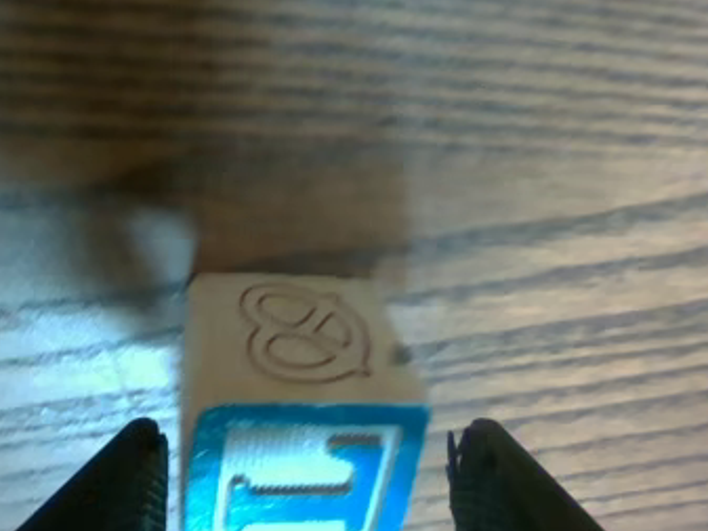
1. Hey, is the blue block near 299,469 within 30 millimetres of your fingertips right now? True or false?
True.
